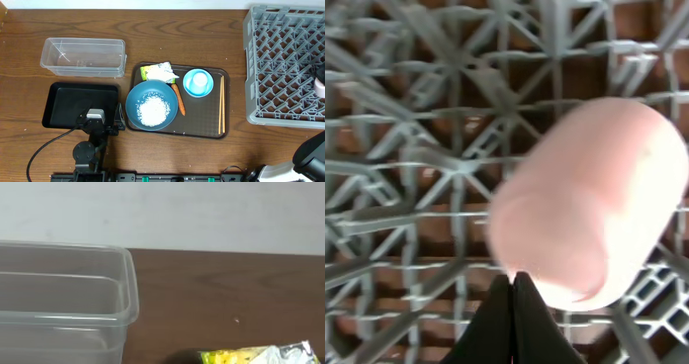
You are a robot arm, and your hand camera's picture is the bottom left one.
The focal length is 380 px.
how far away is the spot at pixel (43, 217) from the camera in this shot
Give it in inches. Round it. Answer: Close to 23 in.
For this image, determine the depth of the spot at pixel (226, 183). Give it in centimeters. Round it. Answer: It's about 61 cm away.
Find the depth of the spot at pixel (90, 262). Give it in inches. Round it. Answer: About 14 in from the camera.
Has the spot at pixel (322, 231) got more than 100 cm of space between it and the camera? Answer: nope
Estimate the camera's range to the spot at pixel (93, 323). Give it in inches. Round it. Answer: Maybe 10 in.
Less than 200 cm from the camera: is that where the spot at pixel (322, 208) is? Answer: yep
